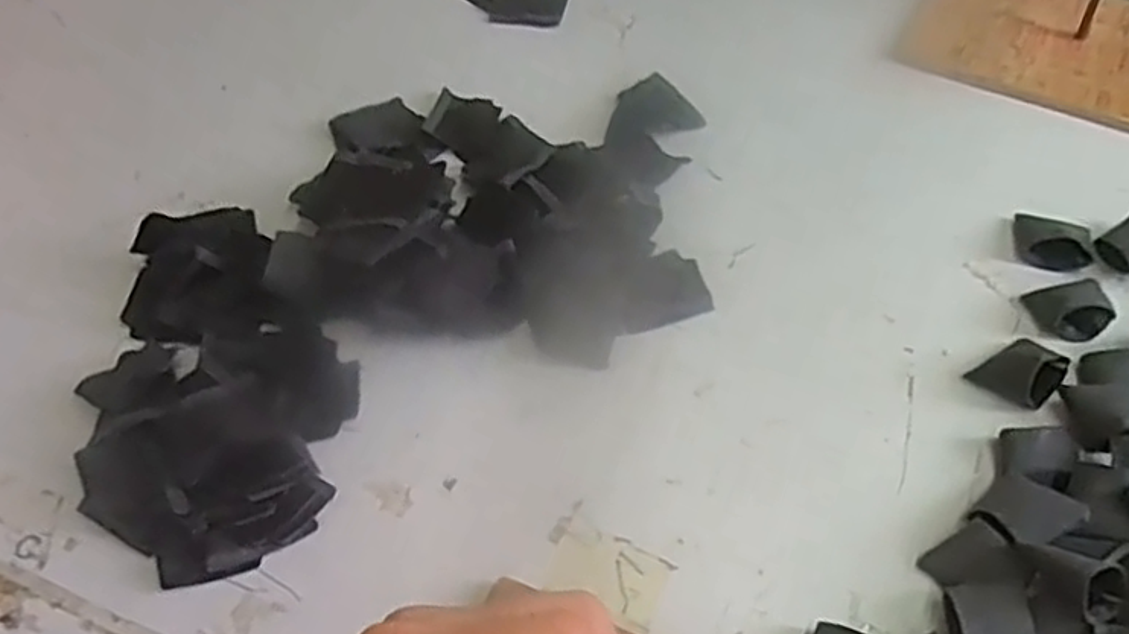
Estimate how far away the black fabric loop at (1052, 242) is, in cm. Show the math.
Endpoints: (1011, 236), (1093, 253)
Actual span ≈ 4.9 cm
Span in pixels = √((1093 - 1011)² + (253 - 236)²) = 84 px
Focal length ≈ 920 px
Distance from the camera = focal length · actual span / span in pixels = 920 · 4.9 / 84 = 53.7 cm
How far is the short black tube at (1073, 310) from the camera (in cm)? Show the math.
Endpoints: (1024, 308), (1114, 308)
Actual span ≈ 5.1 cm
Span in pixels = 1114 - 1024 = 90 px
Distance from the camera = focal length · actual span / span in pixels = 920 · 5.1 / 90 = 52.1 cm
